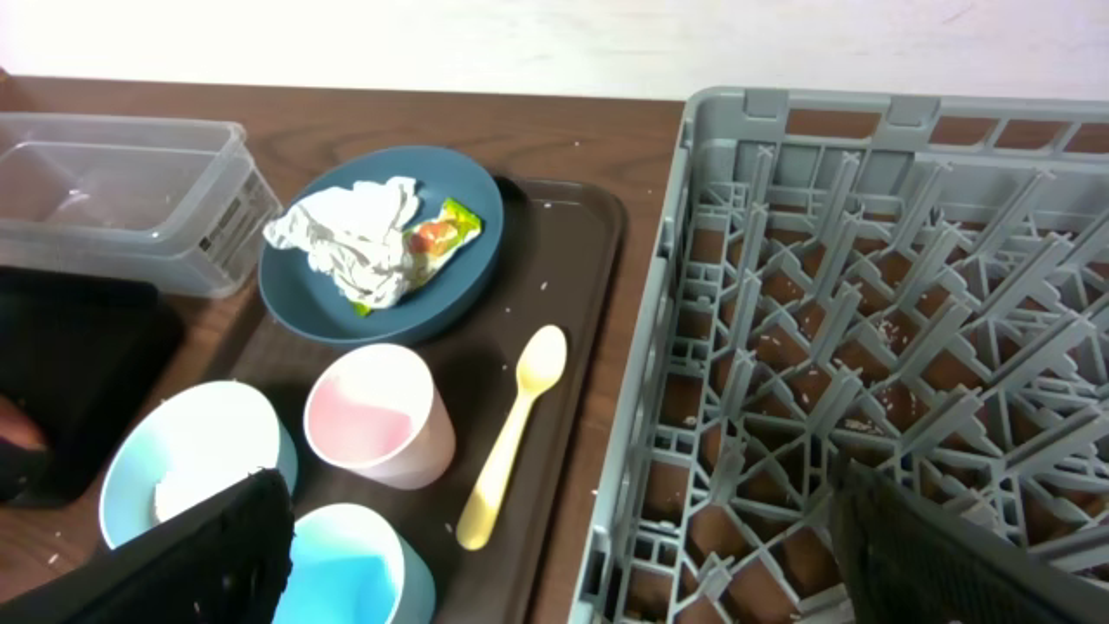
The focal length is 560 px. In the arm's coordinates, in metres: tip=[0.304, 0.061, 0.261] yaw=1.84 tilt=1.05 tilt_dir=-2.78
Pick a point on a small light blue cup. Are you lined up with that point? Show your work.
Small light blue cup: at (359, 579)
Where the gripper would land if lowered straight down: below the image
Offset right in the image ≈ -0.158 m
Offset up in the image ≈ 0.035 m
Image right, in the arm's axes = (cos(yaw), sin(yaw)) = (cos(1.84), sin(1.84)) = (-0.266, 0.964)
Image up, in the arm's axes = (-sin(yaw), cos(yaw)) = (-0.964, -0.266)
Move = offset right × image right + offset up × image up = -0.158 × (-0.266, 0.964) + 0.035 × (-0.964, -0.266) = (0.008, -0.162) m
New position = tip + move = (0.304, 0.061) + (0.008, -0.162) = (0.312, -0.101) m
Distance to move = √(0.008² + (-0.162)²) = 0.162 m
Lined up (within 0.02 m)? 0.162 ≥ 0.02, so no
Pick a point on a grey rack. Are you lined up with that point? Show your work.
Grey rack: at (872, 326)
Where the gripper would land if lowered straight down: below the image
Offset right in the image ≈ 0.178 m
Offset up in the image ≈ 0.182 m
Image right, in the arm's axes = (cos(yaw), sin(yaw)) = (cos(1.84), sin(1.84)) = (-0.266, 0.964)
Image up, in the arm's axes = (-sin(yaw), cos(yaw)) = (-0.964, -0.266)
Move = offset right × image right + offset up × image up = 0.178 × (-0.266, 0.964) + 0.182 × (-0.964, -0.266) = (-0.223, 0.123) m
New position = tip + move = (0.304, 0.061) + (-0.223, 0.123) = (0.081, 0.184) m
Distance to move = √((-0.223)² + 0.123²) = 0.255 m
Lined up (within 0.02 m)? 0.255 ≥ 0.02, so no
